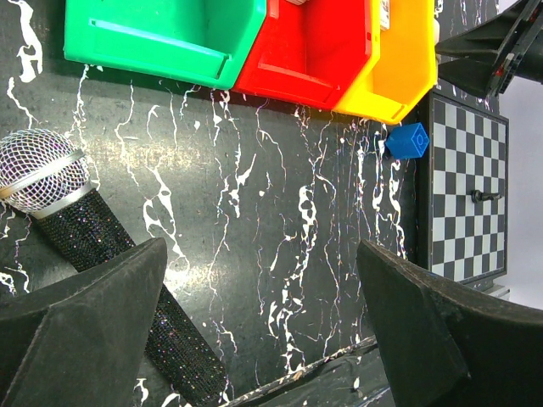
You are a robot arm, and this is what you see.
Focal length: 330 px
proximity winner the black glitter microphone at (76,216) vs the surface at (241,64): The black glitter microphone at (76,216)
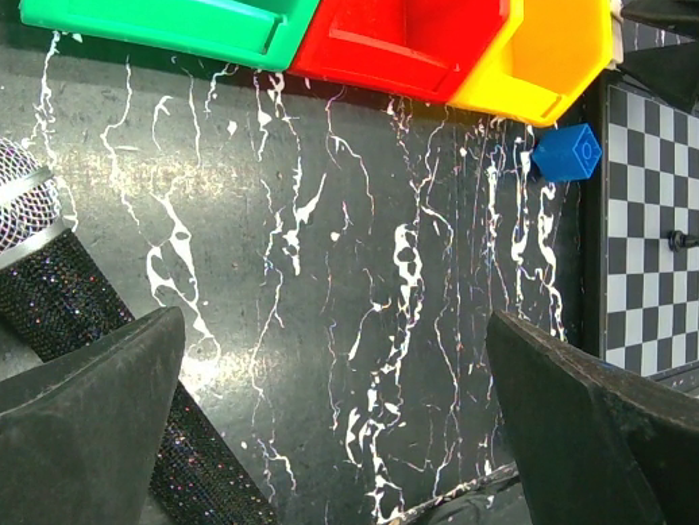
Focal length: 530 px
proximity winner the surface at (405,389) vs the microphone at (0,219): The microphone at (0,219)
